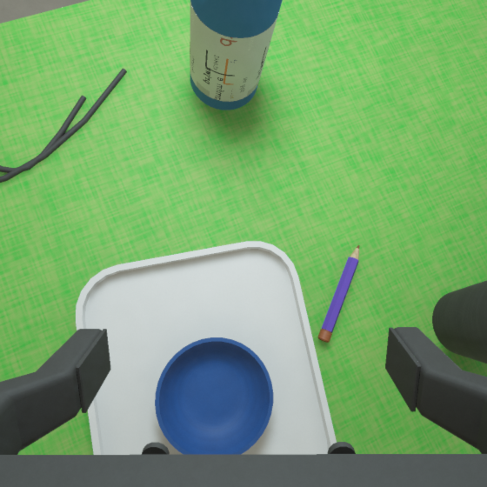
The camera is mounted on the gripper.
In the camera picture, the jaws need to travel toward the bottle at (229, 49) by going up.
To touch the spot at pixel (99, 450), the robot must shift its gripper 11 cm to the left, 16 cm down and 13 cm forward.
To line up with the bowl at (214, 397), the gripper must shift left.
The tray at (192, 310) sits 21 cm from the gripper's fingertips.
